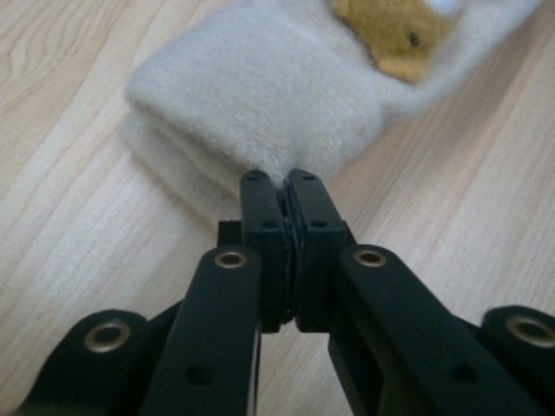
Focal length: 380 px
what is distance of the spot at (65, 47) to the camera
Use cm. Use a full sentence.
The z-distance from the camera to the spot at (65, 47) is 16.7 centimeters.
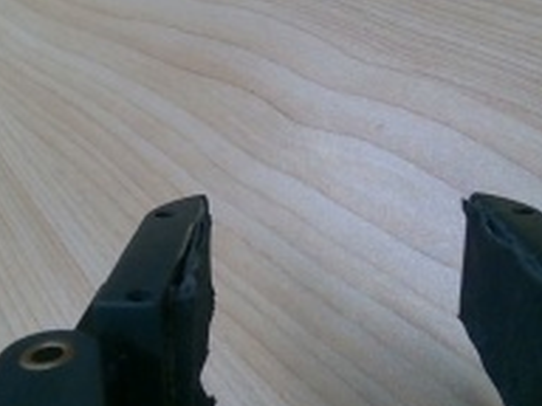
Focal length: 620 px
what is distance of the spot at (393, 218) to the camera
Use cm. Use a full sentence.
The z-distance from the camera to the spot at (393, 218) is 14.4 centimeters.
